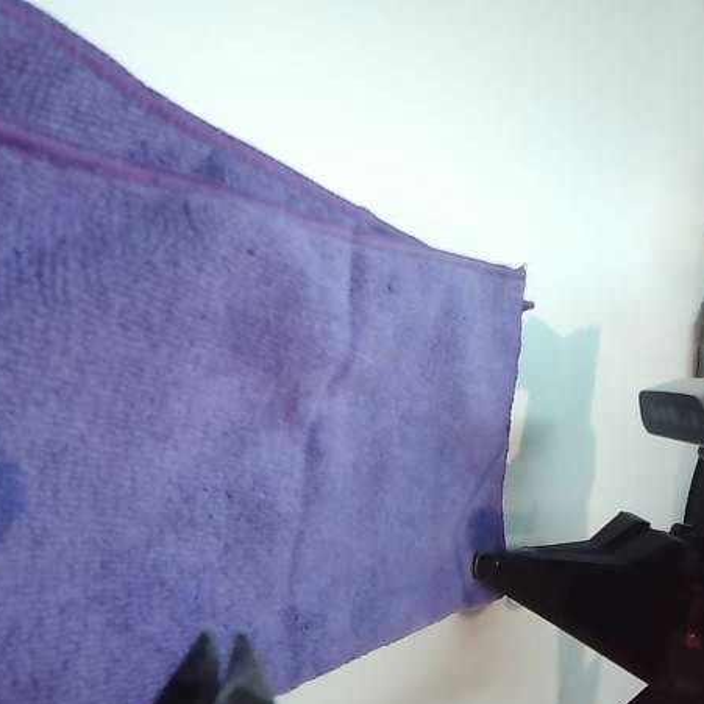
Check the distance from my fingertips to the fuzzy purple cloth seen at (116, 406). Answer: about 6.6 centimeters
